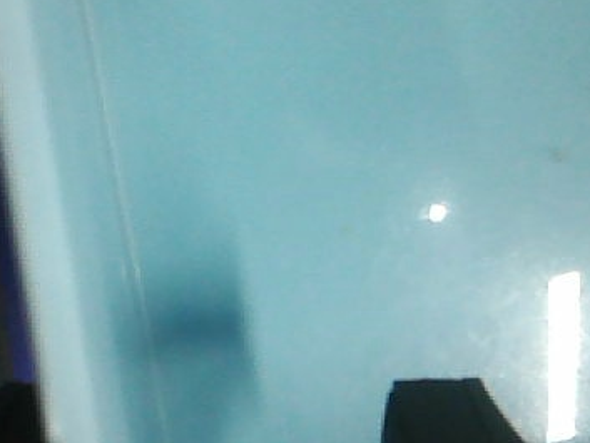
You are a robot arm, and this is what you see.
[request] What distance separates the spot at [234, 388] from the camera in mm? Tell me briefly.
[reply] Around 208 mm.
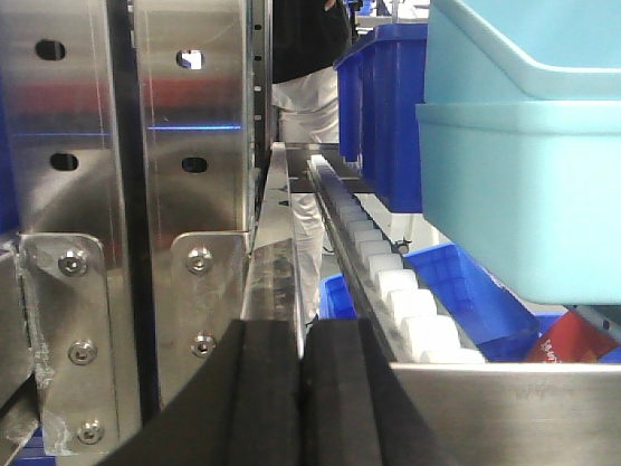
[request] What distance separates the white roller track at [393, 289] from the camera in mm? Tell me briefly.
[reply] Around 308 mm.
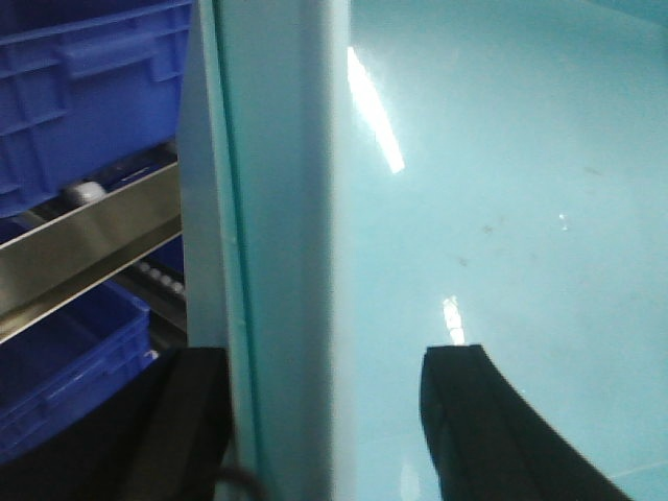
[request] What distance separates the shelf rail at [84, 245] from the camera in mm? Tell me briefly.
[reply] Around 507 mm.
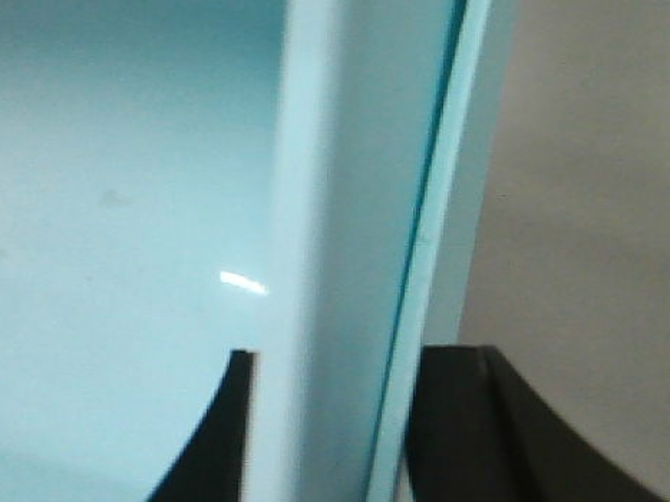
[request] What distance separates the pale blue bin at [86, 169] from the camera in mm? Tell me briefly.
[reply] Around 203 mm.
